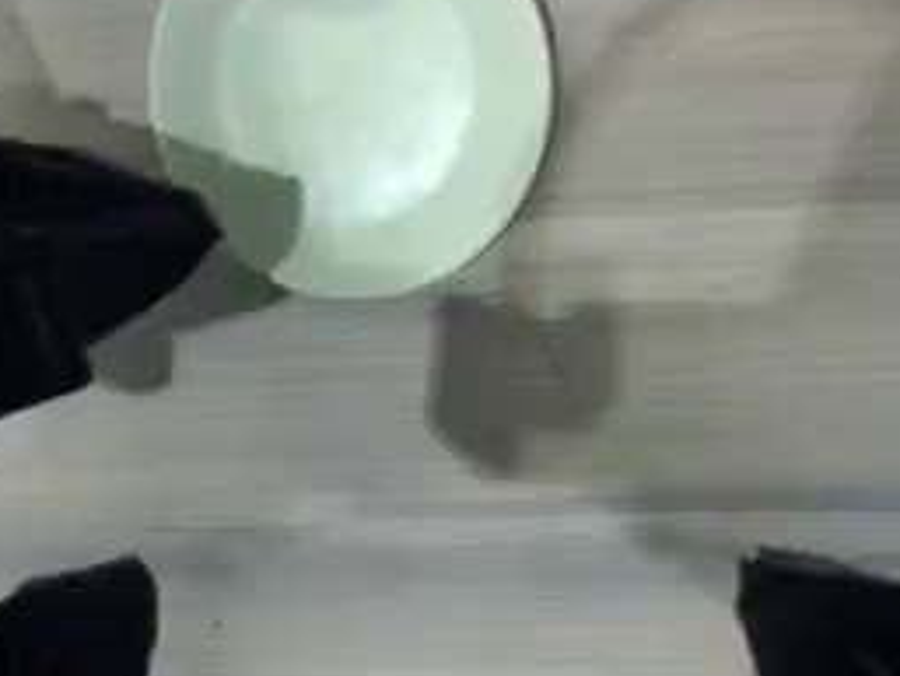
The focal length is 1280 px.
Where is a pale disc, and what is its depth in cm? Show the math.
Pixel: (351, 89)
Endpoints: (148, 96), (555, 96)
Apparent size = 555 − 148 = 407 px
Actual size ≈ 11.7 cm
Distance = focal length × actual size / apparent size = 1280 × 11.7 / 407 = 36.8 cm
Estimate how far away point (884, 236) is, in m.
0.350
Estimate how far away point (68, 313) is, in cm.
28.0
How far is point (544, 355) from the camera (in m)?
0.376
